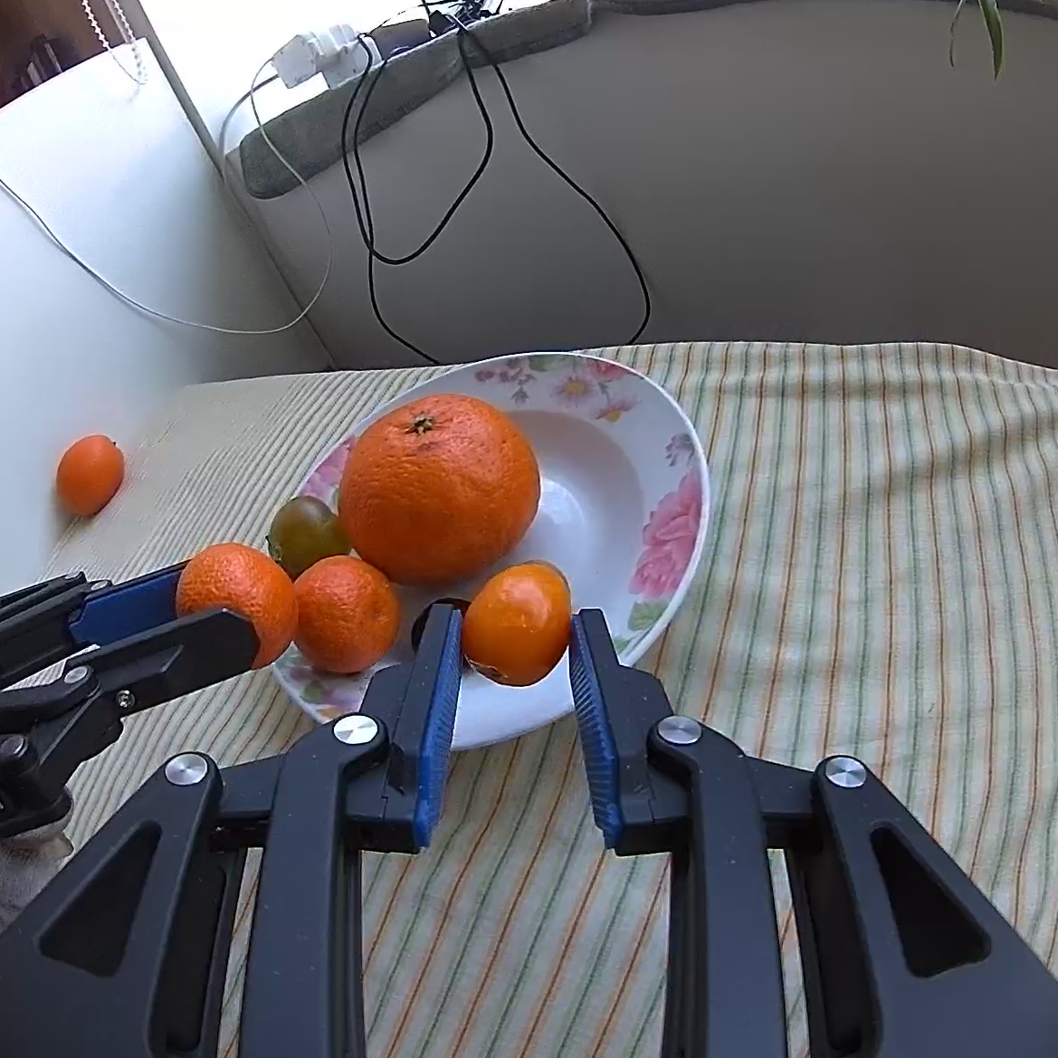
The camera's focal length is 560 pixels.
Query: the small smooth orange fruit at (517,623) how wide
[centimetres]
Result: The estimated width of the small smooth orange fruit at (517,623) is 2.3 centimetres.
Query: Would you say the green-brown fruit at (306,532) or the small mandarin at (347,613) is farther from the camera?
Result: Between the green-brown fruit at (306,532) and the small mandarin at (347,613), the one lying at greater depth is the green-brown fruit.
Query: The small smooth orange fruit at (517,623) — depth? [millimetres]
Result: The distance from the camera to the small smooth orange fruit at (517,623) is 114 millimetres.
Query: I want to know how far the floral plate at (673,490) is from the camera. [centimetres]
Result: The floral plate at (673,490) sits 17.8 centimetres from the camera.
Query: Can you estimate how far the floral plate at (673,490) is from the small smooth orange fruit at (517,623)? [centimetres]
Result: The small smooth orange fruit at (517,623) and the floral plate at (673,490) sit about 8.7 centimetres from each other.
